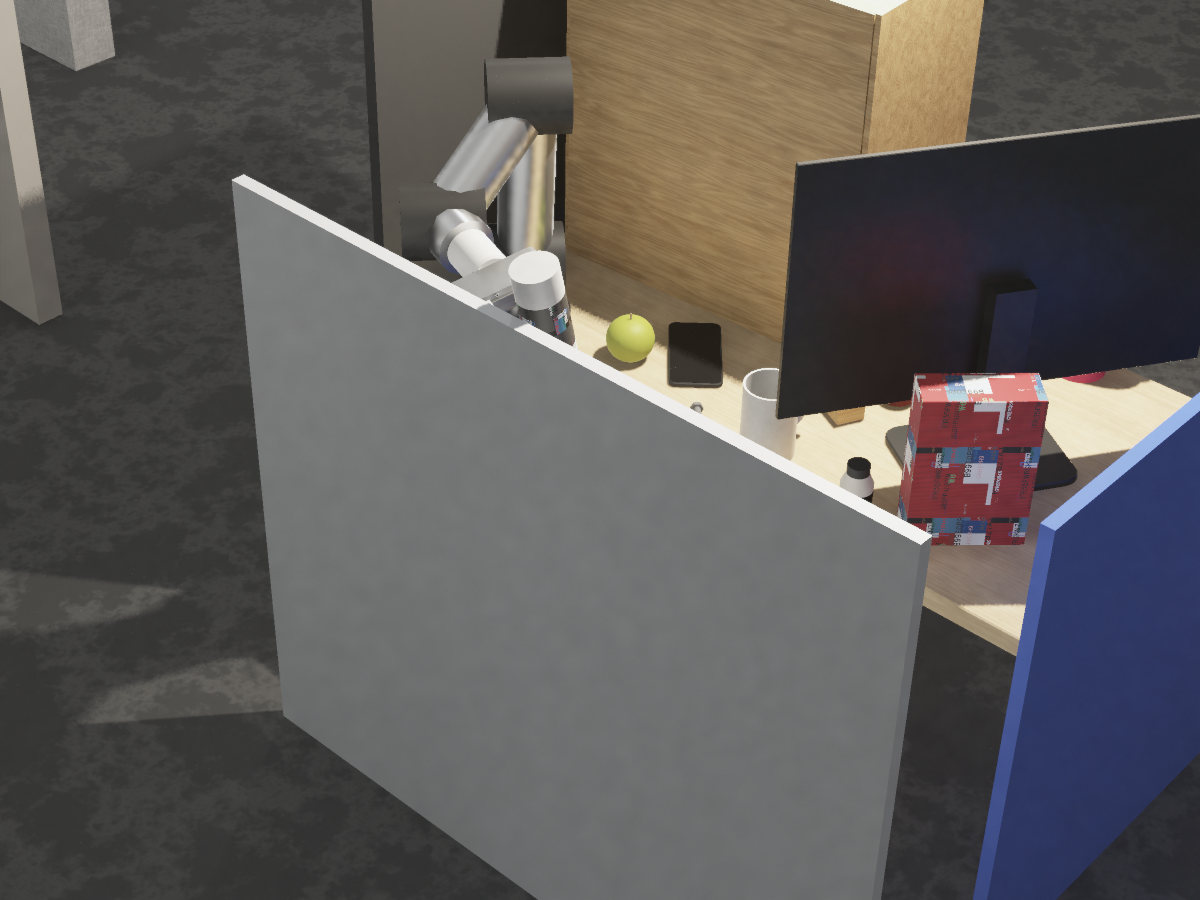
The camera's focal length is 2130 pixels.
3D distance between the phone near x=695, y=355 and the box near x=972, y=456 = 53 cm
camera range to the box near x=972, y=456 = 259 cm
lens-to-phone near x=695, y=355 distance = 299 cm
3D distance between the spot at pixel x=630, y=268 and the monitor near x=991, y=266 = 69 cm
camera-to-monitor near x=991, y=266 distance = 263 cm
